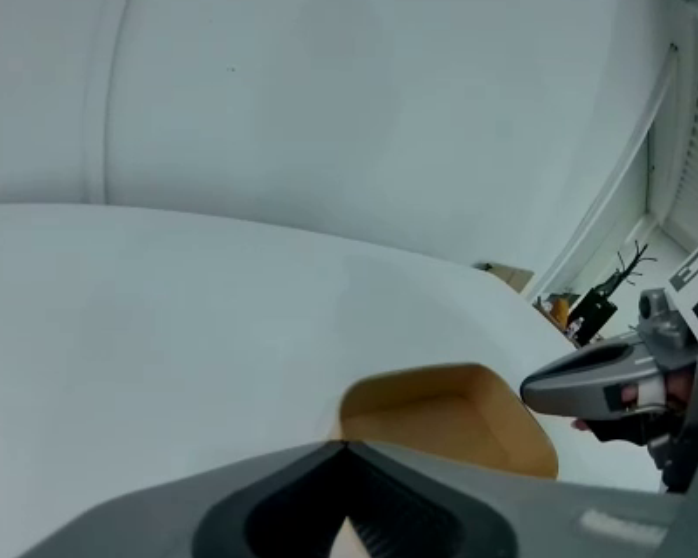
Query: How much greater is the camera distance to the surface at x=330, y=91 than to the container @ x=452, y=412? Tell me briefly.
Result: Around 21 cm deeper.
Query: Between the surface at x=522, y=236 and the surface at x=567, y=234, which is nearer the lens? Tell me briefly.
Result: The surface at x=522, y=236, I think.
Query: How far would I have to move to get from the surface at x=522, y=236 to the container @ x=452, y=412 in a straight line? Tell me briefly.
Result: approx 103 cm
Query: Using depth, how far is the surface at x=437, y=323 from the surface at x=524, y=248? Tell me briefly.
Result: 96 cm
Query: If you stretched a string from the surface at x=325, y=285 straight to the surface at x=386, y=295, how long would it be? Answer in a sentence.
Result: I get 9 cm.
